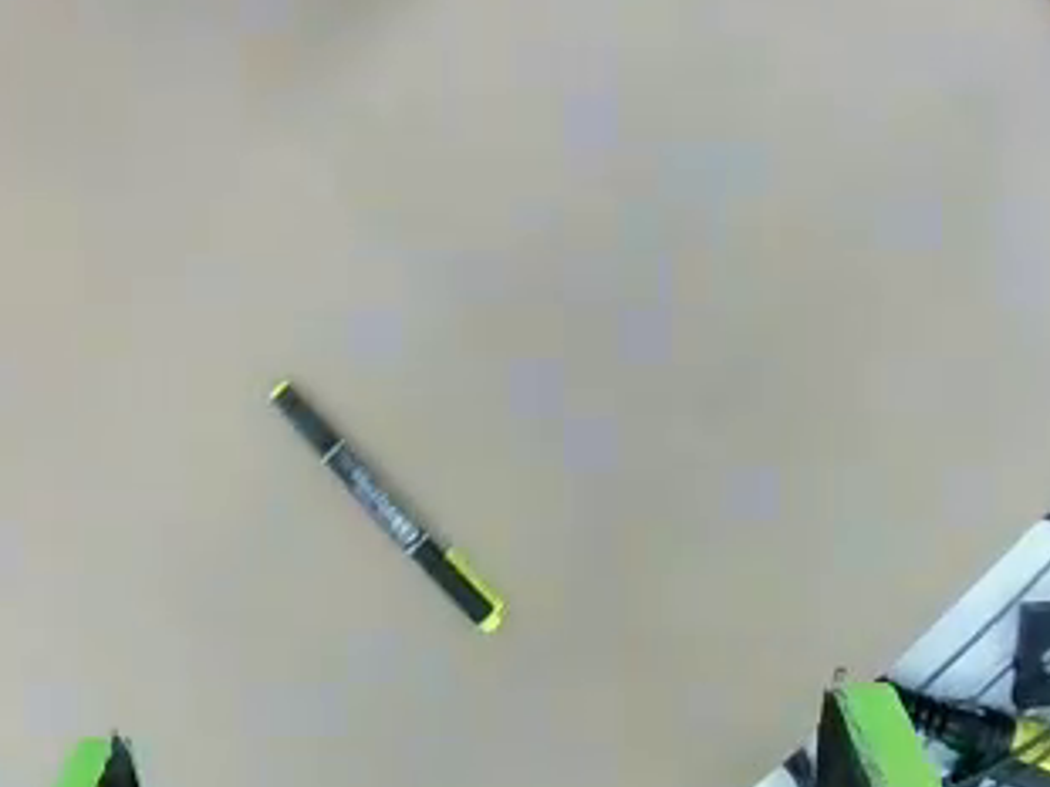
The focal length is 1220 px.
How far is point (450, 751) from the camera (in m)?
0.519
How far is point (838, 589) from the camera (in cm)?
47.7
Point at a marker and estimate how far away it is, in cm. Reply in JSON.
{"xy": [437, 559], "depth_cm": 49.7}
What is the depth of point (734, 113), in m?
0.447
